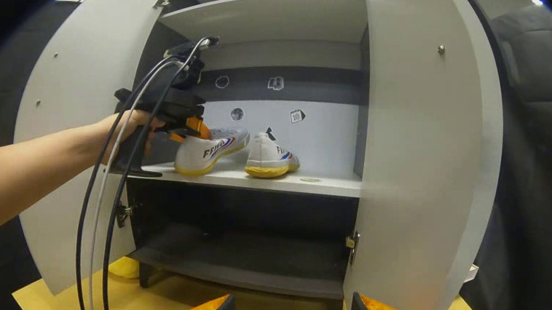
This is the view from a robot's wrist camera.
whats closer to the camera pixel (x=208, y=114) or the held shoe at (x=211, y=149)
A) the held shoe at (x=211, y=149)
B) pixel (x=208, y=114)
A
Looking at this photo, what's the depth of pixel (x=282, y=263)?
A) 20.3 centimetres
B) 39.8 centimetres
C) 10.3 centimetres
B
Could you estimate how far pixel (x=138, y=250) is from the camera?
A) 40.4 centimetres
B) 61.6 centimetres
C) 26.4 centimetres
A
